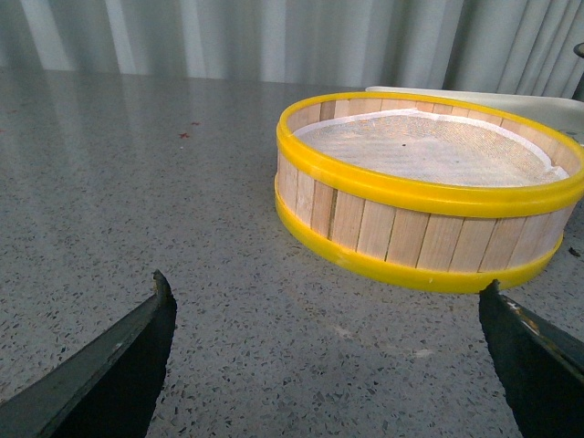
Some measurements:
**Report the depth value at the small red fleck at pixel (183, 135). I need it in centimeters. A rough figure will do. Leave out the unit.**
43

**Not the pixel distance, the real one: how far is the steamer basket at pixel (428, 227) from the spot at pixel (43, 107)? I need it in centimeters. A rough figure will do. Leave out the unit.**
55

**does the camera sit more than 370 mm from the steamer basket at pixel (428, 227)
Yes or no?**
no

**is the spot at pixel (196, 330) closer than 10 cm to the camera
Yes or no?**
no

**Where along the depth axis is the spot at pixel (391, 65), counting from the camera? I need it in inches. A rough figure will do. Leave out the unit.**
28

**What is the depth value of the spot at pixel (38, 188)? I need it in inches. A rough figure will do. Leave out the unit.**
12

